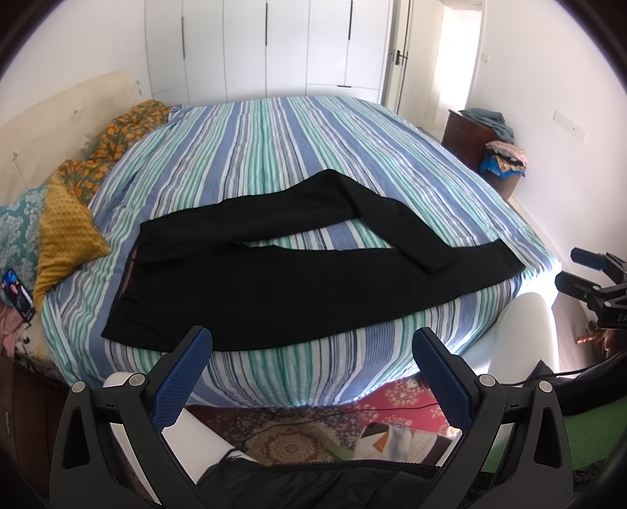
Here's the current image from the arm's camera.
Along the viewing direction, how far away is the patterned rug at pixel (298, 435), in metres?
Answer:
About 0.549 m from the camera.
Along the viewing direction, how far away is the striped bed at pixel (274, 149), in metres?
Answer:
About 0.759 m from the camera.
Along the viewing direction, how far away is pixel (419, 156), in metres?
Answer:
About 0.795 m from the camera.
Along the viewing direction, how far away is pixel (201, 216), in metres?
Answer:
About 0.501 m from the camera.
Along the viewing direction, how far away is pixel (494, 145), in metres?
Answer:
About 1.341 m from the camera.
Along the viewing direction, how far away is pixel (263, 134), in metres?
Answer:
About 0.870 m from the camera.
